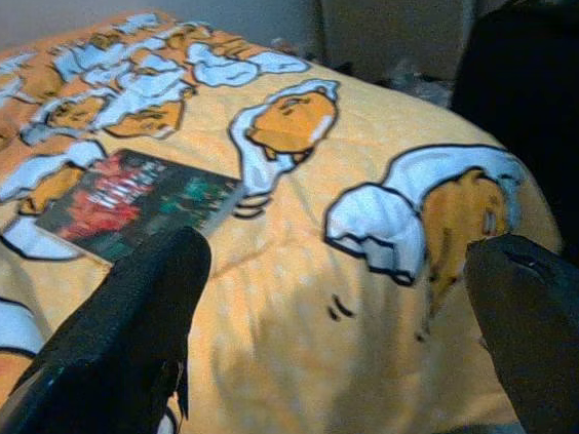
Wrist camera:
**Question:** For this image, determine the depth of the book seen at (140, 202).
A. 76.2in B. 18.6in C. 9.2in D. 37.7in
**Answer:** B. 18.6in

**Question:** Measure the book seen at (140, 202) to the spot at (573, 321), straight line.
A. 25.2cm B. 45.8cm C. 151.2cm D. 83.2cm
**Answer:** B. 45.8cm

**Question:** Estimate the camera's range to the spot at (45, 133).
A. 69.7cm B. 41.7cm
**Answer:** A. 69.7cm

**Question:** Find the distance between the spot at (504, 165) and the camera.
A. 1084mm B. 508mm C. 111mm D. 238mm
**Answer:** B. 508mm

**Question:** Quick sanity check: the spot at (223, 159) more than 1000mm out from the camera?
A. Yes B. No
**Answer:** B. No

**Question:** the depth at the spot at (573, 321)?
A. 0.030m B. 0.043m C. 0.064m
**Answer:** C. 0.064m

